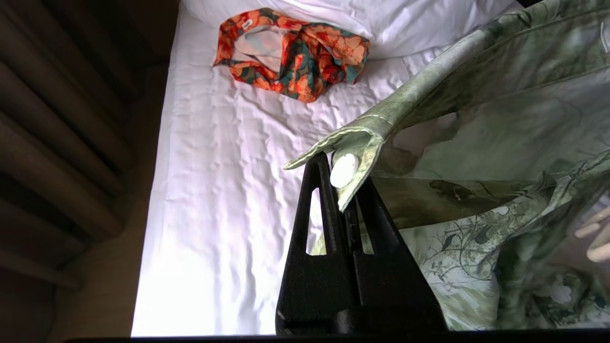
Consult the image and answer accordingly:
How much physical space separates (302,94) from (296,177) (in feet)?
0.817

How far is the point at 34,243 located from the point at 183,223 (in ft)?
2.728

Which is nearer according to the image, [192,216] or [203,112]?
[192,216]

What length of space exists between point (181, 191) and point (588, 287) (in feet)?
2.572

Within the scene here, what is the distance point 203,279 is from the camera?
576 millimetres

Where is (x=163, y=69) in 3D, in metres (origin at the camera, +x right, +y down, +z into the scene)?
(-0.881, -0.668, 1.898)

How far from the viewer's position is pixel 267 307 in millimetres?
543

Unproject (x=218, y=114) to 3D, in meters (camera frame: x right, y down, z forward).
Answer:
(-0.232, -0.168, 0.820)

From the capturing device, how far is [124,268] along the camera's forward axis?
120.9 centimetres

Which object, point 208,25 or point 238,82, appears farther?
point 208,25

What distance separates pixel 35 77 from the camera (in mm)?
1030

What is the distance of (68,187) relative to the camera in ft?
3.467

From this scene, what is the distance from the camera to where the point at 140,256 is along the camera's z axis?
1.237 m

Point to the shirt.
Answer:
(500, 109)

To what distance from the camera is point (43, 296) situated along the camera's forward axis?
1.107m

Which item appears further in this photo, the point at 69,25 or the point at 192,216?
the point at 69,25

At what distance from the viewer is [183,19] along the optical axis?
42.81 inches

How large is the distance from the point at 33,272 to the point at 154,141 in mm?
773
